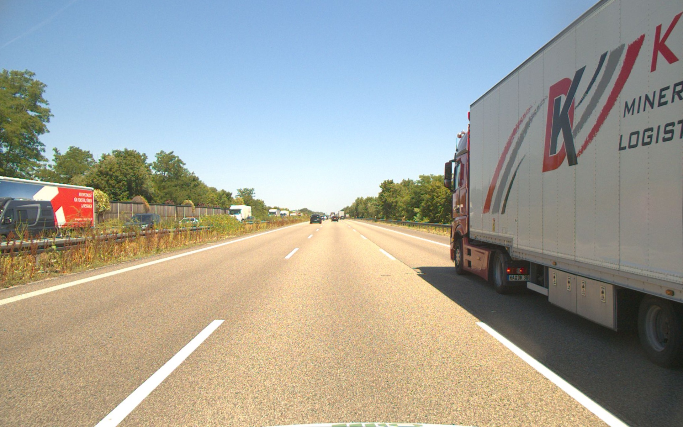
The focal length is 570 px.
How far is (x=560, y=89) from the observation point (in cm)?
826

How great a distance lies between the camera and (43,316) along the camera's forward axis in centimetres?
810

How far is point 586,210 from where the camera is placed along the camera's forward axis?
7.47 metres

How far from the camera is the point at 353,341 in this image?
6687 mm

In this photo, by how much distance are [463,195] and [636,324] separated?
905 cm

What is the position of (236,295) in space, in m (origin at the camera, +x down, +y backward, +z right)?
(1.47, -10.38, -2.00)

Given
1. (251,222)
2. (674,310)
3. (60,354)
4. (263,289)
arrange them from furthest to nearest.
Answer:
(251,222), (263,289), (60,354), (674,310)

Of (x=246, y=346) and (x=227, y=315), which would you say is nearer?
(x=246, y=346)

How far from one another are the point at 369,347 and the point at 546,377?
79.6 inches

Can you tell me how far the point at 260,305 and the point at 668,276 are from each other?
19.3 ft

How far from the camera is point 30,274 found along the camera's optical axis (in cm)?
1298

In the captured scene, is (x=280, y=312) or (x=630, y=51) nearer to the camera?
(x=630, y=51)

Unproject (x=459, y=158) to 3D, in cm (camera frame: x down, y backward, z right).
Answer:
(-128, -1491, 291)

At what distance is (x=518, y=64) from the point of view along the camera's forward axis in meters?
10.1

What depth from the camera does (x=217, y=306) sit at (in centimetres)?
911

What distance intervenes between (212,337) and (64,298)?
4425 mm

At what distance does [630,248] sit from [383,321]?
3.29 meters

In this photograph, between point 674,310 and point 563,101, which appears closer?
point 674,310

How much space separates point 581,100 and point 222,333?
5.44 m

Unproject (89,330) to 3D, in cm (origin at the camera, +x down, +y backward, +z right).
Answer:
(145, -728, -326)

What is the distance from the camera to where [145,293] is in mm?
10653

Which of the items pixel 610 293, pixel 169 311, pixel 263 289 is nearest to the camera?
pixel 610 293

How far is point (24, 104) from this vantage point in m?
49.1
